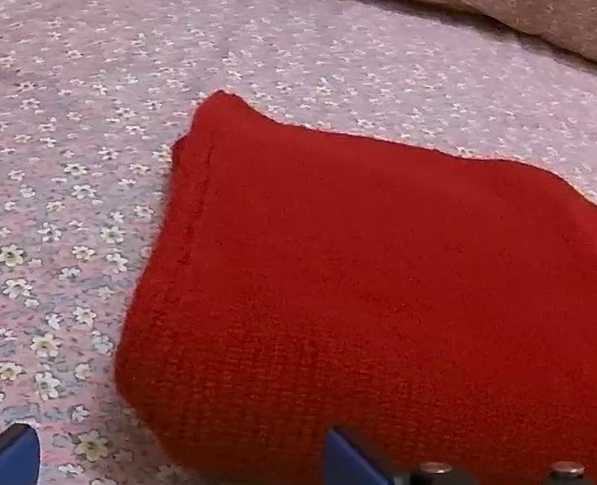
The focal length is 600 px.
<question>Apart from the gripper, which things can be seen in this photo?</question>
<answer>Folded knitwear, patterned fabric, a brown item</answer>
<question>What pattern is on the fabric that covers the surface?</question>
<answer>It has a pattern of small white flowers on a pink and bluish-grey background.</answer>
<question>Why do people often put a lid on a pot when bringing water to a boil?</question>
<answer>The lid traps heat and steam, so the water boils sooner.</answer>
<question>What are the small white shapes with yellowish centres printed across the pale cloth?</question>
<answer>Flowers</answer>
<question>What's the camera's distance to the spot at (356, 441)? Measure in mm. Tell me briefly.</question>
<answer>Measured from the camera, the spot at (356, 441) is 134mm away.</answer>
